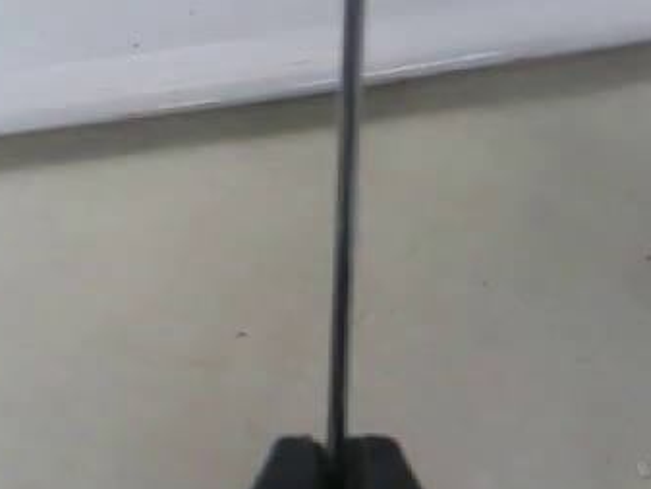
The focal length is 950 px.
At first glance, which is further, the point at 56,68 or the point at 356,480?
the point at 56,68

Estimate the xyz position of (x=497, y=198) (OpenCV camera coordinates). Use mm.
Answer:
(44, -12, 243)

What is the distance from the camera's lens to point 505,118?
0.815ft

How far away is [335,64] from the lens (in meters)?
0.246

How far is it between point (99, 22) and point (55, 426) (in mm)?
105

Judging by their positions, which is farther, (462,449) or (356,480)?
(462,449)

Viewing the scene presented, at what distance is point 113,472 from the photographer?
9.03 inches

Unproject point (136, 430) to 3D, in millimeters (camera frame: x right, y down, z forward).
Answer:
(-46, 45, 232)

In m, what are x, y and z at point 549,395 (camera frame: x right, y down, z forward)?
(0.055, 0.037, 0.232)

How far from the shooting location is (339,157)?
0.806ft

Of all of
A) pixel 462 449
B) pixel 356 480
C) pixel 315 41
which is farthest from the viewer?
pixel 315 41

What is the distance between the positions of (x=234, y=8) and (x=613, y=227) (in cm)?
11.4

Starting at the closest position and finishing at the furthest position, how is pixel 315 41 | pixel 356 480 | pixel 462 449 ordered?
pixel 356 480 < pixel 462 449 < pixel 315 41

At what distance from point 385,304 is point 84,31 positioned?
10.7 centimetres

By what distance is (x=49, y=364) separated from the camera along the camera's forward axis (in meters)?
0.236

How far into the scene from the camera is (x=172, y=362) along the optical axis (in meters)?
0.235

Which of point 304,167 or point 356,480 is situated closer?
point 356,480

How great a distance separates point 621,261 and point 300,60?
0.096m

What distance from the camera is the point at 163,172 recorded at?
246 mm

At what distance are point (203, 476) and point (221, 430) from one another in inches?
0.46

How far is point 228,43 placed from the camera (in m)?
0.251

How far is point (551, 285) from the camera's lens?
238 mm
